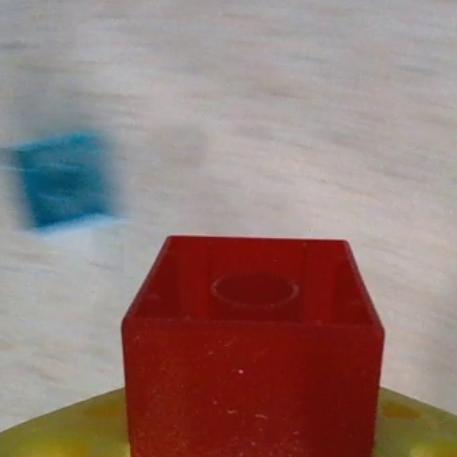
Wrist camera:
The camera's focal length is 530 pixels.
Relative to the small blue plastic brick @ 60,179, does the small red plastic studded brick @ 253,385 belong to the foreground or the background of the shot?
the foreground
With pixel x increasing to the right, is the small blue plastic brick @ 60,179's x-coordinate minus the image centre's x negative or positive?
negative
Which direction, right or left, in the image should the small red plastic studded brick @ 253,385 be carried to place it onto the small blue plastic brick @ 60,179?
left
